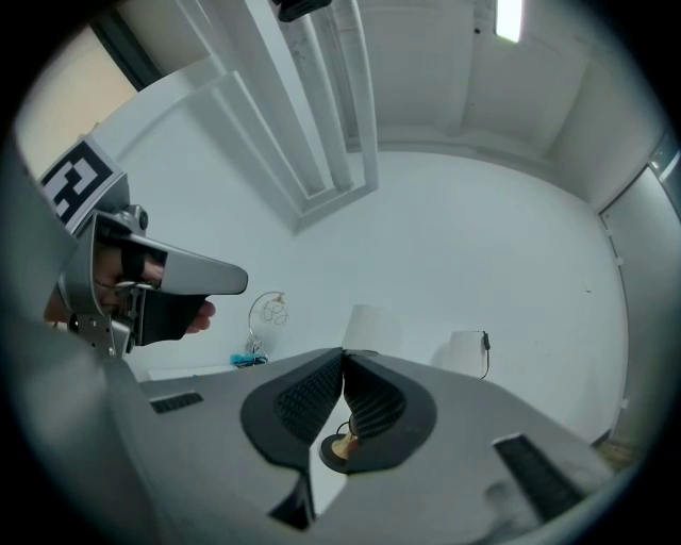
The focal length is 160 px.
Q1. How far does the camera sit from the spot at <283, 274> (millimetres)? Digits only.
A1. 1014

Q2. Straight-line distance, the spot at <312, 199> to the spot at <256, 325> (millimetres)? Digits only.
A2. 994

Q3. ok so the spot at <339, 158> and the spot at <242, 143>, which one is further away from the camera in this shot
A3. spot at <339, 158>

Q4. Please report the distance between the lens and the spot at <226, 268>. (in millimetres) Digits only.
A4. 120

